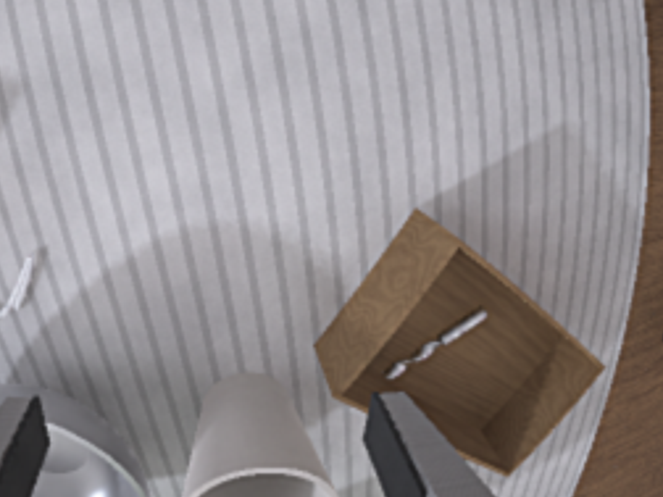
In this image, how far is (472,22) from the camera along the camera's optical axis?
0.209 meters

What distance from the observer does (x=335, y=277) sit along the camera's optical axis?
0.773 feet

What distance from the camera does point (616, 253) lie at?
280 mm

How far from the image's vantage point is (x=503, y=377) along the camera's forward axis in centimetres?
28.5

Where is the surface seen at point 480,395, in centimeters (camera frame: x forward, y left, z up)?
(28.5, -9.4, -8.8)

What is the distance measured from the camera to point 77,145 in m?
0.185

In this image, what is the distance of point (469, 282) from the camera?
253 millimetres

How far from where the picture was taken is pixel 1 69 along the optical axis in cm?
16.4

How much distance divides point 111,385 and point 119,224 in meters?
0.089

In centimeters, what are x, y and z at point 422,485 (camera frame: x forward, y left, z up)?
(8.4, -1.9, -4.3)

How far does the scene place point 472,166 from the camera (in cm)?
23.4
